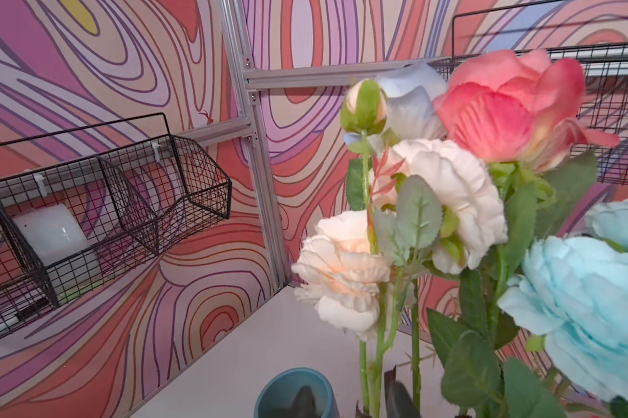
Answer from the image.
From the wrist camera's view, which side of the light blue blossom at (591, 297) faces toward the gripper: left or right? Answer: Left.
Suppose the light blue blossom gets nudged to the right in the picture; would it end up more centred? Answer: No.
